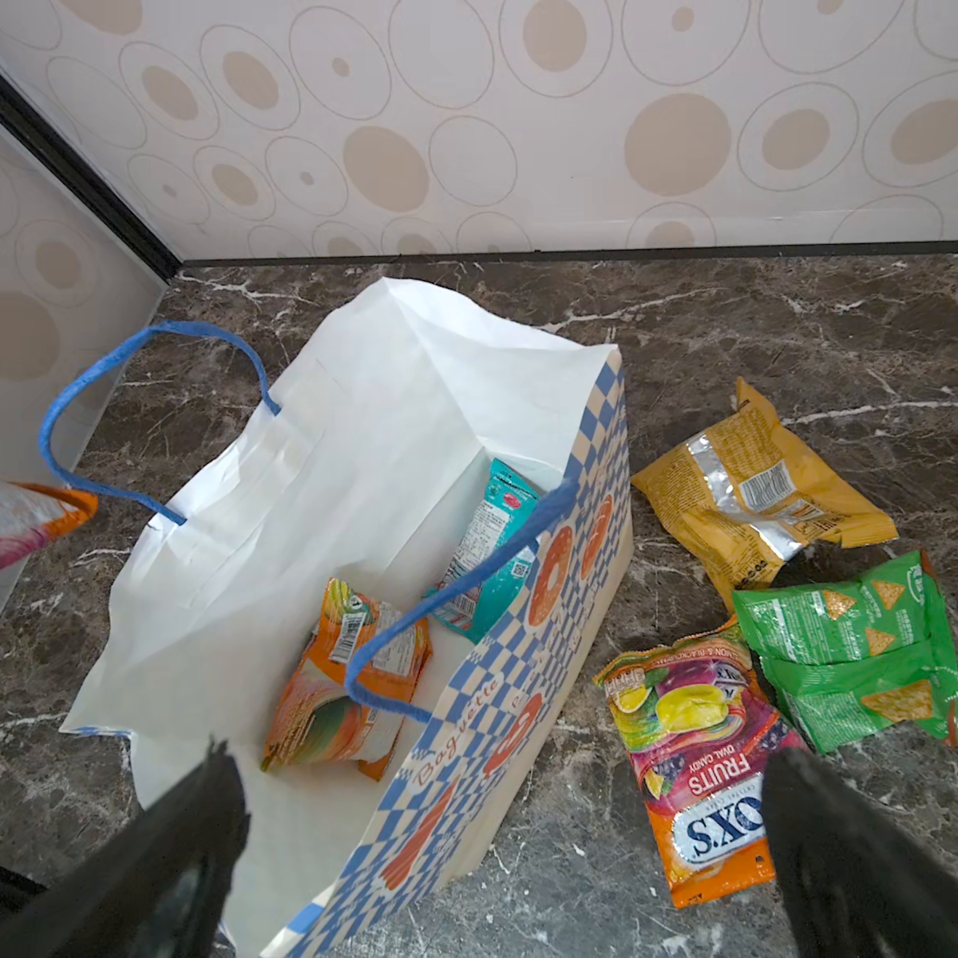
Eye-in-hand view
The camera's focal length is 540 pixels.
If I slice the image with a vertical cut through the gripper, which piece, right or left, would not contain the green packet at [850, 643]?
left
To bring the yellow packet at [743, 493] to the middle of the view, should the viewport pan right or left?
right
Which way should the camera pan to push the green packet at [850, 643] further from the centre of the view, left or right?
left
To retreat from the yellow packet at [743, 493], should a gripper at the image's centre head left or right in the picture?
left
